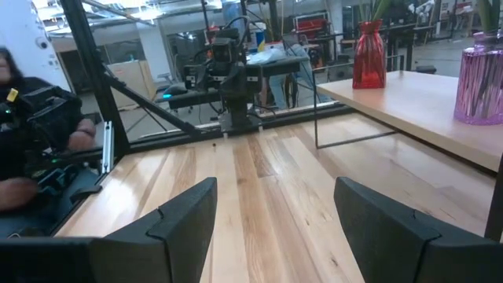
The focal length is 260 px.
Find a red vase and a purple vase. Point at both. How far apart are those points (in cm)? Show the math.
Red vase: at (369, 70), depth ≈ 44.6 cm
Purple vase: at (479, 98), depth ≈ 23.8 cm
Gap across the image ≈ 8.6 cm
Depth gap = 44.6 - 23.8 = 20.8 cm
Distance = √(gap across the image² + depth gap²) = √(8.6² + 20.8²) = 22.5 cm
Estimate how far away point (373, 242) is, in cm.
7.8
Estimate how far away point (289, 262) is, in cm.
30.8
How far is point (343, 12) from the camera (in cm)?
471.6
